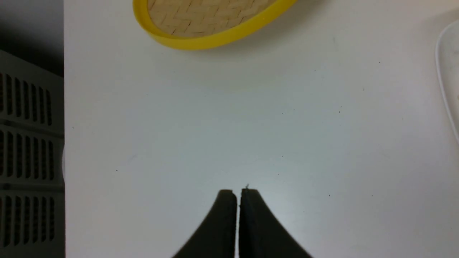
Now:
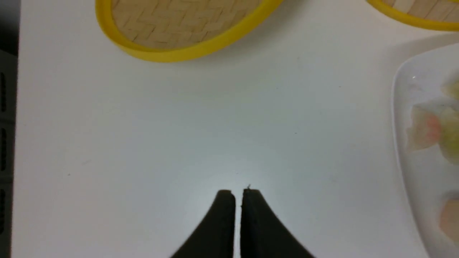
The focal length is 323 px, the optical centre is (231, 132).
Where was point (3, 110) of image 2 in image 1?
[49, 124]
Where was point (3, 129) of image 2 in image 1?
[49, 142]
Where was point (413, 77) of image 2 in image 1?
[457, 42]
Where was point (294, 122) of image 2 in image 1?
[334, 101]
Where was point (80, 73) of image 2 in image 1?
[122, 77]
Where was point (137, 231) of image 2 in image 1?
[182, 222]
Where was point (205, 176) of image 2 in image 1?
[247, 162]
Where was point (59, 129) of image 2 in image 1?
[104, 130]
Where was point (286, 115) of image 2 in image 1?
[326, 95]
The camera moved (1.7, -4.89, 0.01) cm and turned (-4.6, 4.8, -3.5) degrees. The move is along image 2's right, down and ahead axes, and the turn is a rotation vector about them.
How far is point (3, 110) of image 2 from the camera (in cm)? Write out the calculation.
Match in image 1: (49, 124)
Lens distortion: small
With the camera's turn undone = (49, 124) rotated by (4.6, -4.8, 3.5) degrees = (12, 84)
Shift in y = 84 - 110 = -26 px
Pixels from centre = 84 - 132 = -48 px
Depth = (focal length * move down - pixels from centre * move ahead) / shift = (323 * (-4.89) - (-48) * 0.01) / (-26) = (-1579.47 - (-0.48)) / (-26) = -1578.99 / (-26) = 60.7 cm
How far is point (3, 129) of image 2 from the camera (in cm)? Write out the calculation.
Match in image 1: (49, 142)
Lens distortion: small
With the camera's turn undone = (49, 142) rotated by (4.6, -4.8, 3.5) degrees = (12, 103)
Shift in y = 103 - 129 = -26 px
Pixels from centre = 103 - 132 = -29 px
Depth = (focal length * move down - pixels from centre * move ahead) / shift = (323 * (-4.89) - (-29) * 0.01) / (-26) = (-1579.47 - (-0.29)) / (-26) = -1579.18 / (-26) = 60.7 cm
